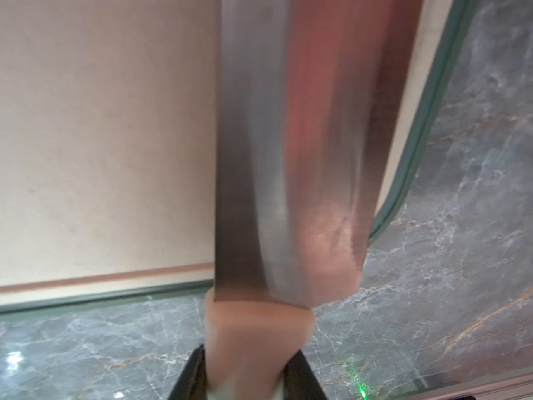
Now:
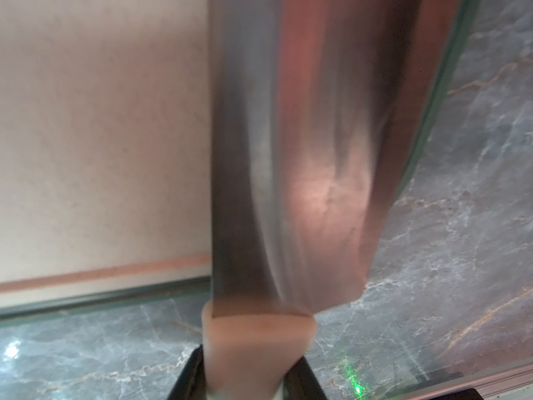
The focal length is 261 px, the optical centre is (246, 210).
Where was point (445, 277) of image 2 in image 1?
[437, 286]
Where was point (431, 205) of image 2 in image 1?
[421, 225]
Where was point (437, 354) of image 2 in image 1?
[435, 357]
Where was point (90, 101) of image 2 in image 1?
[193, 156]
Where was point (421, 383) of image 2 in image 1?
[421, 386]
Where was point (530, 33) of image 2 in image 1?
[487, 103]
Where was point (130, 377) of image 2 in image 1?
[176, 360]
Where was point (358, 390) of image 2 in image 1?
[362, 389]
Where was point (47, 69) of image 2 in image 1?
[173, 138]
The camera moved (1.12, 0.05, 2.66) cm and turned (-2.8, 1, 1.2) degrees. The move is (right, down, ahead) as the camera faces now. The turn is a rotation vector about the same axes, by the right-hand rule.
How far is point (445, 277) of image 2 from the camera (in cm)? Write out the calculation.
Match in image 1: (437, 286)
Lens distortion: small
Corrected for the turn = (437, 286) rotated by (2.8, -1, -1.2) degrees = (429, 268)
Disparity in x = 429 - 445 = -16 px
Pixels from centre = 429 - 246 = 183 px
Depth = (focal length * move right - pixels from centre * move ahead) / disparity = (261 * 1.12 - 183 * 2.66) / (-16) = (292.32 - 486.78) / (-16) = -194.46 / (-16) = 12.2 cm
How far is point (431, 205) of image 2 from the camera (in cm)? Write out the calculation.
Match in image 1: (421, 225)
Lens distortion: small
Corrected for the turn = (421, 225) rotated by (2.8, -1, -1.2) degrees = (414, 209)
Disparity in x = 414 - 431 = -17 px
Pixels from centre = 414 - 246 = 168 px
Depth = (focal length * move right - pixels from centre * move ahead) / disparity = (261 * 1.12 - 168 * 2.66) / (-17) = (292.32 - 446.88) / (-17) = -154.56 / (-17) = 9.1 cm
